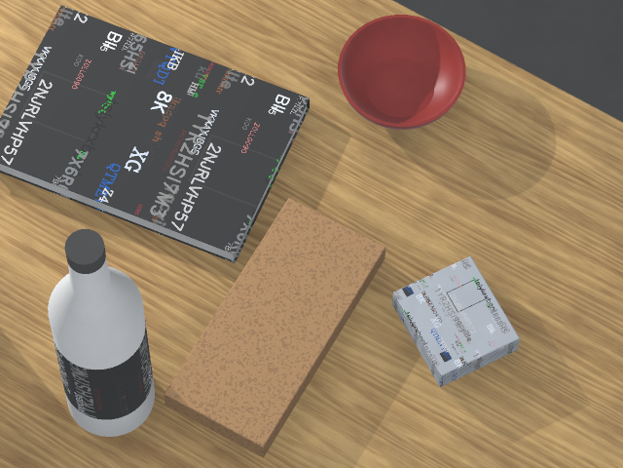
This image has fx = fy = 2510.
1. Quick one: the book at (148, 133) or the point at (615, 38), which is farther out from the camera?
point at (615, 38)
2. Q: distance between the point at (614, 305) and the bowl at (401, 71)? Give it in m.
0.30
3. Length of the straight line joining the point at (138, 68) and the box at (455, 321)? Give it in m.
0.38
